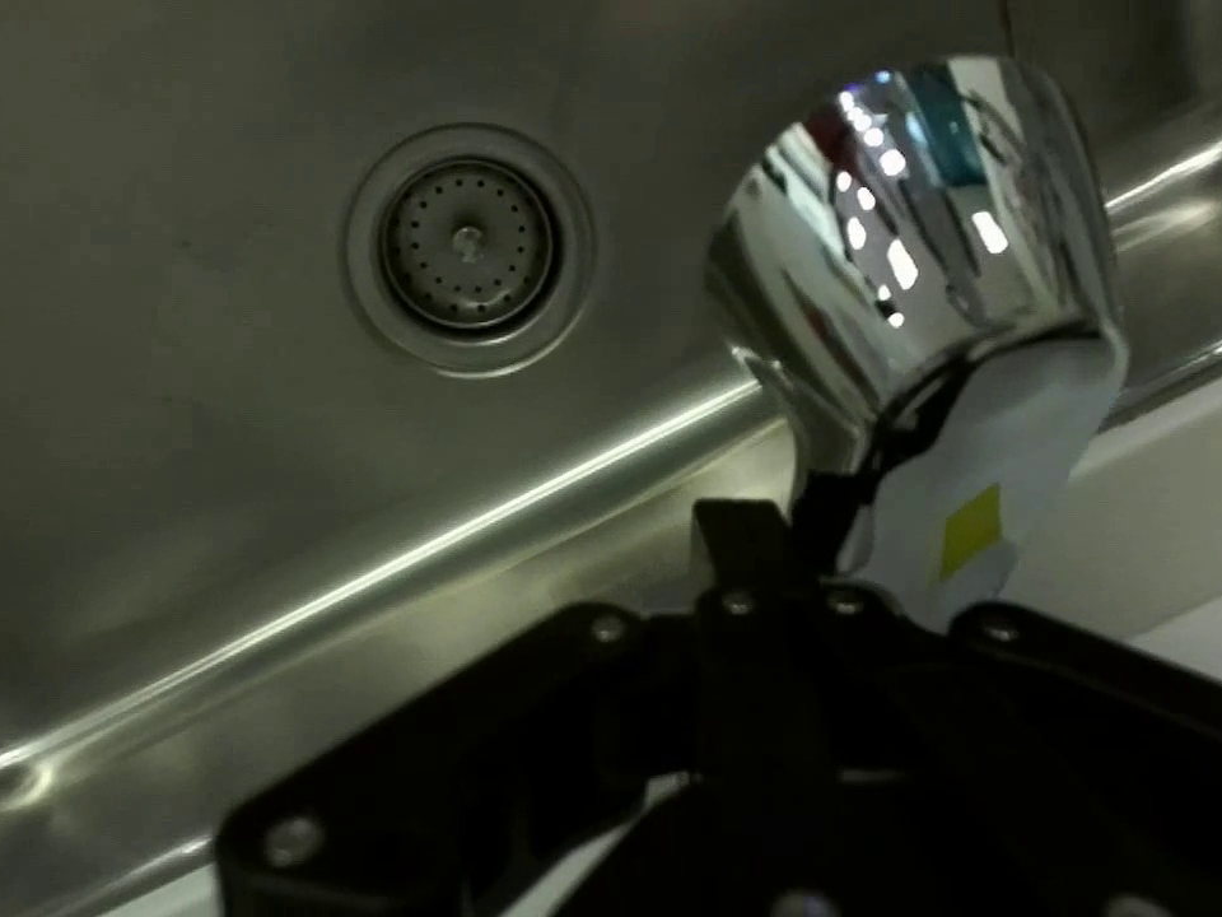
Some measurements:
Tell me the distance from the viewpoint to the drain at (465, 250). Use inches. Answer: Approximately 16.9 inches
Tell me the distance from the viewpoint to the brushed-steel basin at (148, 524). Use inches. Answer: Approximately 18.2 inches
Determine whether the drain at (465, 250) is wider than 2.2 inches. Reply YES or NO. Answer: YES
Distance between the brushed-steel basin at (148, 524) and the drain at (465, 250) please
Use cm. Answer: Approximately 20.7 centimetres
